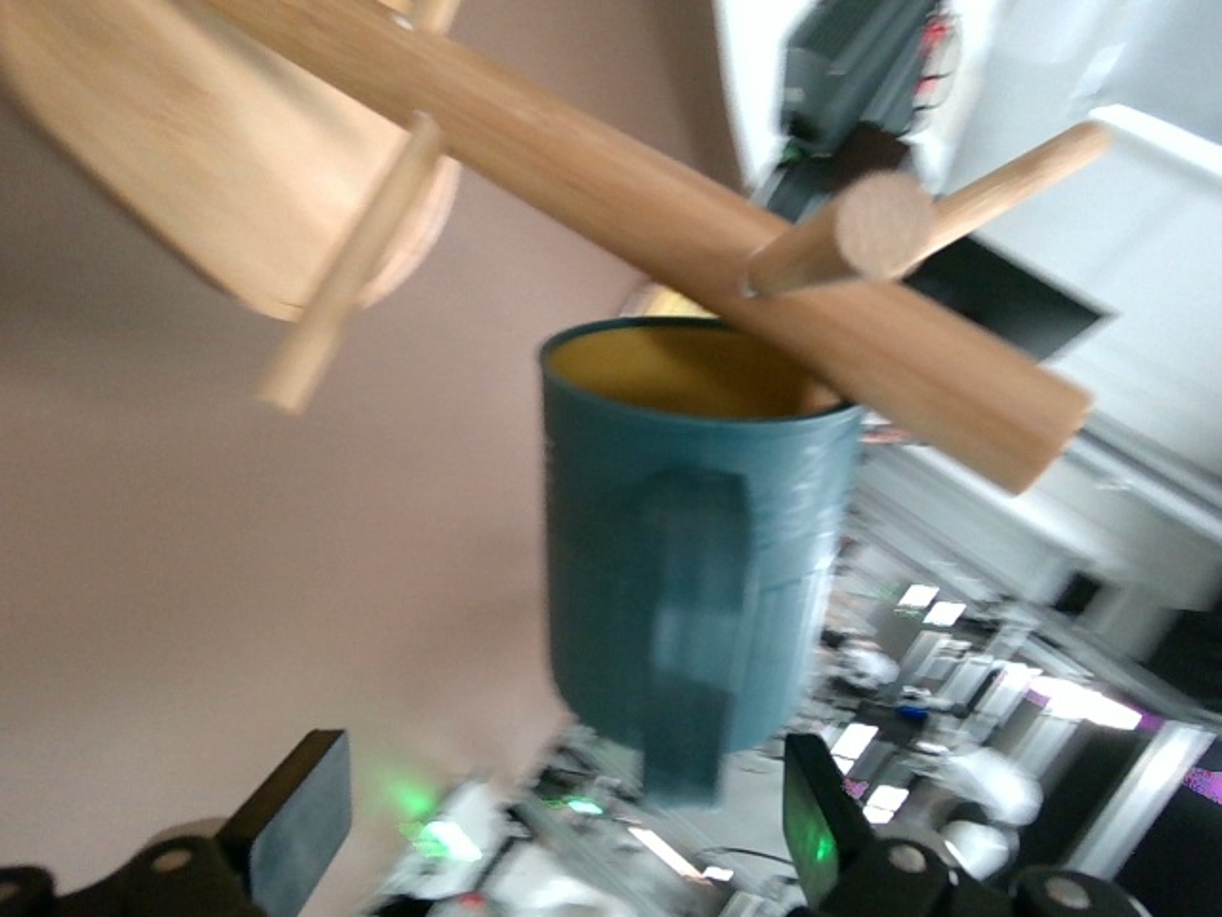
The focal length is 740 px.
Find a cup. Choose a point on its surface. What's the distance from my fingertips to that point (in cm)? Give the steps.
Where the fingertips would meet: at (570, 746), depth ≈ 16.4 cm
Cup: at (697, 554), depth ≈ 14.1 cm
Ahead = object depth - fingertip depth = 14.1 - 16.4 = -2.3 cm
Right of the fingertips ≈ 2.6 cm
Down from the fingertips ≈ -4.5 cm
Total distance = √(ahead² + right² + down²) = √((-2.3)² + 2.6² + (-4.5)²) = 5.7 cm
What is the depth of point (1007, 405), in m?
0.131
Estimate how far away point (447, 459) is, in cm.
57.9
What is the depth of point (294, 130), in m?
0.297
